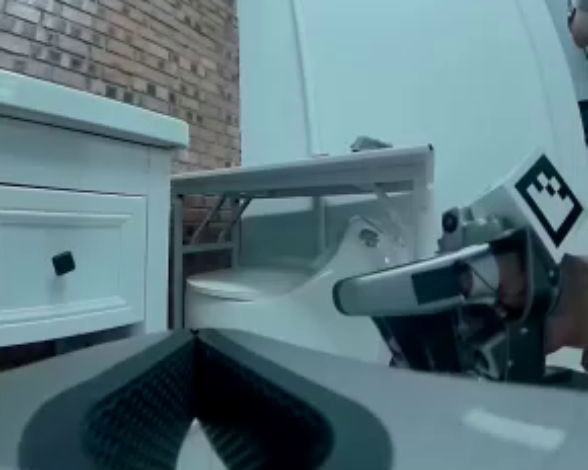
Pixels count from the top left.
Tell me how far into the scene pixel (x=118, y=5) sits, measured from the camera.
About 788 mm
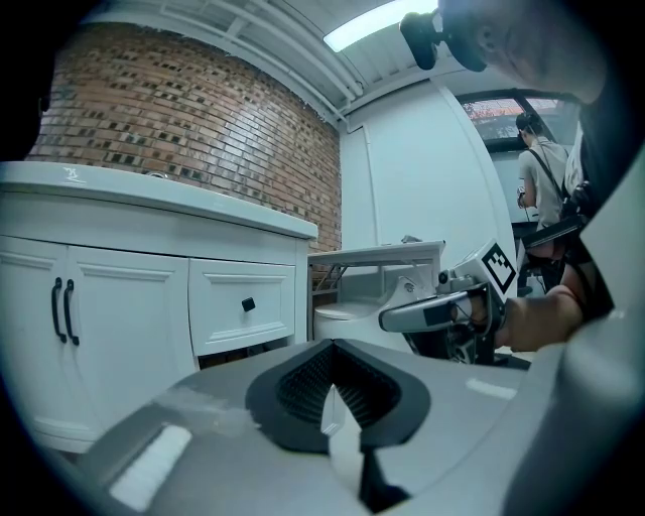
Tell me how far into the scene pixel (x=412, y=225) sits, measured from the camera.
About 1069 mm
